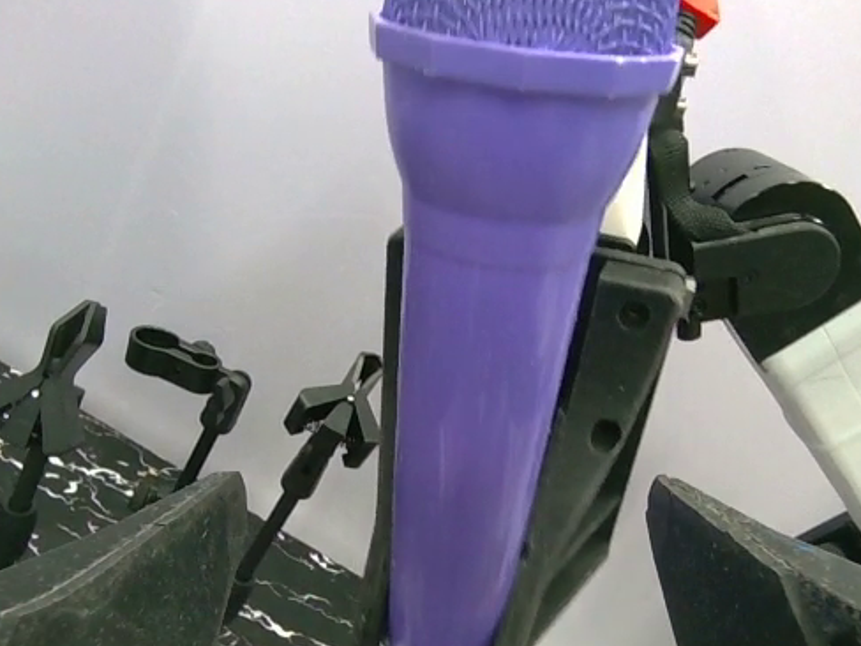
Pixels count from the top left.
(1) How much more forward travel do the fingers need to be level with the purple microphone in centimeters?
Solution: Along the gripper's pointing direction, the purple microphone lies ahead of the fingertips by 1.5 cm.
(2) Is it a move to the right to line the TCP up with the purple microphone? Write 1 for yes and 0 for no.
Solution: 1
